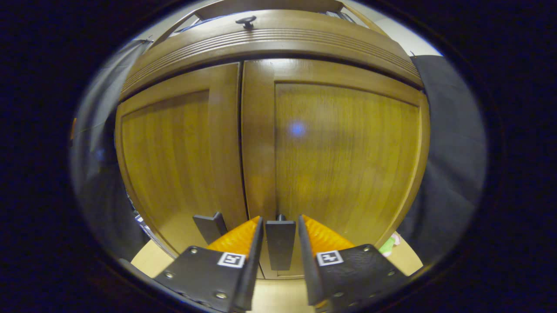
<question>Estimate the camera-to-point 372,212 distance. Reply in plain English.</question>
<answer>160 mm, roughly.</answer>
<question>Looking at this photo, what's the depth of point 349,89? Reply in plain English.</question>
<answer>That's 112 mm.</answer>
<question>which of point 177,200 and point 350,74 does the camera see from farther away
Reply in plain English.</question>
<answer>point 177,200</answer>
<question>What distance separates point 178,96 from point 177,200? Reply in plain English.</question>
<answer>I'd say 158 mm.</answer>
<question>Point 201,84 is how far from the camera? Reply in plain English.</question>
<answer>Roughly 109 mm from the viewpoint.</answer>
